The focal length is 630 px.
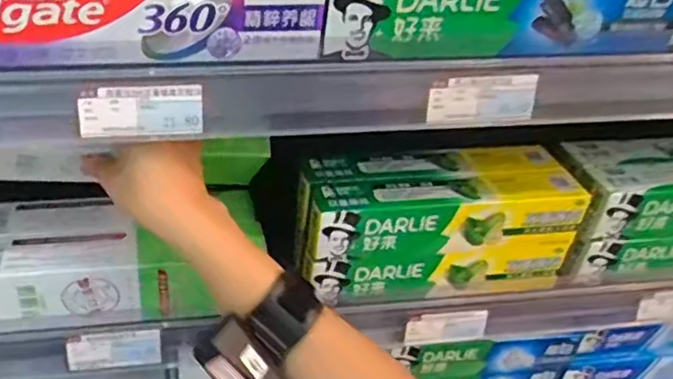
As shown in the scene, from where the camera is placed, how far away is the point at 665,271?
0.64 m

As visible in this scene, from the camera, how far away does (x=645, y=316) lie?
2.185ft

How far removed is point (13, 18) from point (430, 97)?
26.1 cm

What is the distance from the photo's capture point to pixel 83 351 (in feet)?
1.58

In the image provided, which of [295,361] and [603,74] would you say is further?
[603,74]

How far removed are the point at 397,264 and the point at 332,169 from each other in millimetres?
97

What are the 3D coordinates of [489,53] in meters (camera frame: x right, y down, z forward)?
(0.097, -0.088, 0.430)

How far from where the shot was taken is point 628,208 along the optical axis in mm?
579

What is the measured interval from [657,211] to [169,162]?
0.43m

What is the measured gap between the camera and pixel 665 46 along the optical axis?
48.1 cm

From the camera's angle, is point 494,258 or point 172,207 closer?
point 172,207

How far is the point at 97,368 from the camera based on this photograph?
495 millimetres

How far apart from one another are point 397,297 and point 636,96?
0.24 m

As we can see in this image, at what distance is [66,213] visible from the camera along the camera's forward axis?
0.48 m

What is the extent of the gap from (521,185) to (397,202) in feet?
0.39

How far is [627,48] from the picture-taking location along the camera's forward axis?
0.47m

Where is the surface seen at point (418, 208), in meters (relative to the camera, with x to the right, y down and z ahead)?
(0.061, 0.015, 0.507)

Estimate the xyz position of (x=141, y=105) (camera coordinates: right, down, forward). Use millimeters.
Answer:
(-119, -51, 367)

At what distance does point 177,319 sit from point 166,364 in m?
0.05

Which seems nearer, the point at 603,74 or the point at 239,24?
the point at 239,24

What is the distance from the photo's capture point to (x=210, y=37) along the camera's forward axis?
0.36 meters

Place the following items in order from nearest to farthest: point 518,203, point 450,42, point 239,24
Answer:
point 239,24
point 450,42
point 518,203

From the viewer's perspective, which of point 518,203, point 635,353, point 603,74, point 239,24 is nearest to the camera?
point 239,24
